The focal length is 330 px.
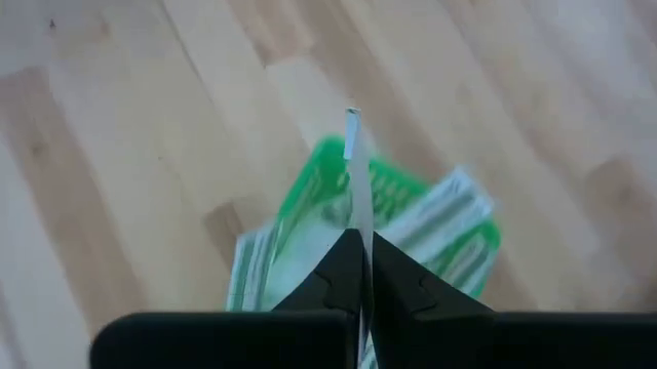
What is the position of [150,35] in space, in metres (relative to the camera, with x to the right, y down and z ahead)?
(-0.135, -0.111, 0.246)

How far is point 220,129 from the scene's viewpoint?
236mm

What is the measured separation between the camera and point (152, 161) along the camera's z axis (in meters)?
0.228

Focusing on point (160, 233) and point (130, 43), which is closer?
point (160, 233)

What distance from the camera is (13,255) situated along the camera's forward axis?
210mm

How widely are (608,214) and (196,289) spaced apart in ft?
0.981

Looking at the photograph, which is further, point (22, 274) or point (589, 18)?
point (589, 18)

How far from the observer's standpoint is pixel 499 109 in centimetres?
25.7

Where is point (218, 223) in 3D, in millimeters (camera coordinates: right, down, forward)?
(-76, 26, 224)

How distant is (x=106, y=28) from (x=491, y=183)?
1.003 ft

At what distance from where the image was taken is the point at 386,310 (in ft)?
0.248

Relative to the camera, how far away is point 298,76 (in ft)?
0.816

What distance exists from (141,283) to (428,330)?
0.704ft

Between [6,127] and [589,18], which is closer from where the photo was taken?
[6,127]

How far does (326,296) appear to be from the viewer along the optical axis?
0.064m

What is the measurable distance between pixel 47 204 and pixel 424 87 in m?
0.274

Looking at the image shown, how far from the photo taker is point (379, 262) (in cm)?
8.1

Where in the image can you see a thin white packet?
(353,154)
